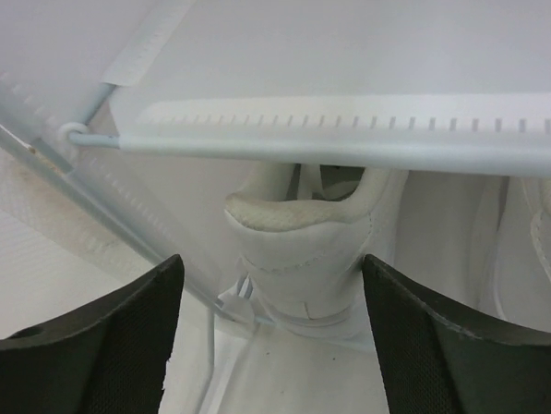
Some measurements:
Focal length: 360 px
nearer the camera, pixel column 241, row 231 or pixel column 436, row 409:
Pixel column 436, row 409.
camera depth of pixel column 314, row 62:
9.7 centimeters.
proximity winner pixel column 210, row 111 vs pixel column 521, row 131:
Pixel column 521, row 131.
